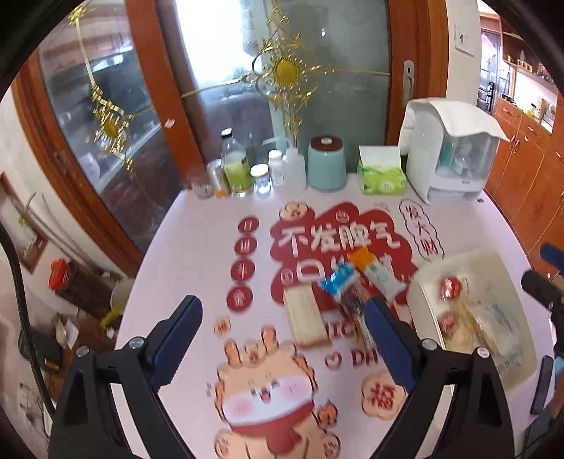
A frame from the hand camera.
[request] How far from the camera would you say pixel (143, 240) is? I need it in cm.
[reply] Pixel (143, 240) lies at roughly 103.9 centimeters from the camera.
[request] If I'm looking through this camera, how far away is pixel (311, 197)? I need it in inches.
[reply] Looking through the camera, pixel (311, 197) is about 22.5 inches away.
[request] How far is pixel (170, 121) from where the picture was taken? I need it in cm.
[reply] In this image, the depth of pixel (170, 121) is roughly 49.7 centimeters.
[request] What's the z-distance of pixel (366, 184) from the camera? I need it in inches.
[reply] Relative to the camera, pixel (366, 184) sits at a depth of 20.7 inches.
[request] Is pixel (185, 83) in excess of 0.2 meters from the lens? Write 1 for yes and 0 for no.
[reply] 1
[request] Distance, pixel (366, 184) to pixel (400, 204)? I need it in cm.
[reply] A string stretched from pixel (366, 184) to pixel (400, 204) would measure 11.1 centimeters.
